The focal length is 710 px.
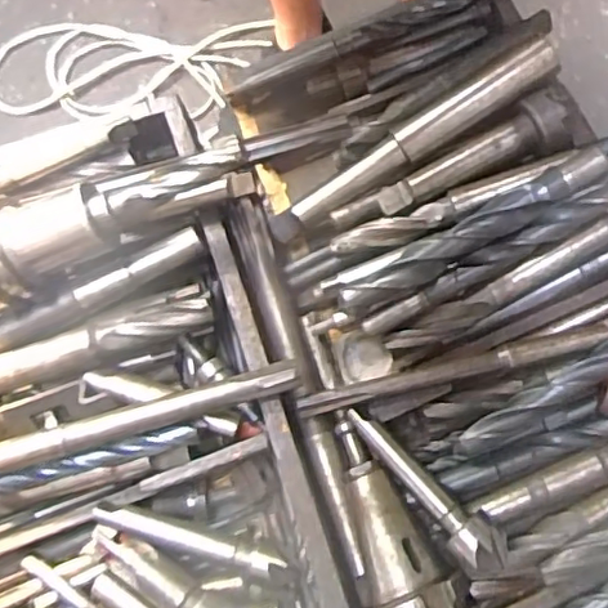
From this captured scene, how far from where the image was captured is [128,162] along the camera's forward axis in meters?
0.474

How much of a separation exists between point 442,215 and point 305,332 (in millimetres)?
114

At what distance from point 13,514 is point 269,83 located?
31.4 centimetres

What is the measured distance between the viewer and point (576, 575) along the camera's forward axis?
390mm

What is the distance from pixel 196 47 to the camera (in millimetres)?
988

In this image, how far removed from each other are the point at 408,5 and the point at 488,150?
13.5cm

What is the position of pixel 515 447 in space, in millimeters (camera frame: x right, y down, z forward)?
(130, 86, 430)

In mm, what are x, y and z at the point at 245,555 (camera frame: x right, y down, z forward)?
(-30, 138, 420)

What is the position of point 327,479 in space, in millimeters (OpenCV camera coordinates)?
(16, 102, 435)

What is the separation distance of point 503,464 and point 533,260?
12.4 cm

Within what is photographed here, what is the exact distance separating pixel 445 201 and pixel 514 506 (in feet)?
0.611

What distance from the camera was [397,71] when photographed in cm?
48.7

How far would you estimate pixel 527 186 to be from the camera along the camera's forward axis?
405mm

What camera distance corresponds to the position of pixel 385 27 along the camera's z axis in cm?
48.4

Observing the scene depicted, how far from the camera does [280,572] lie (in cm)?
41.4

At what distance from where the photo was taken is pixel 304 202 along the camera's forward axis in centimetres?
45.9

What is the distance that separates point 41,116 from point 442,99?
28.54 inches

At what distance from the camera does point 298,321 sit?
18.14 inches
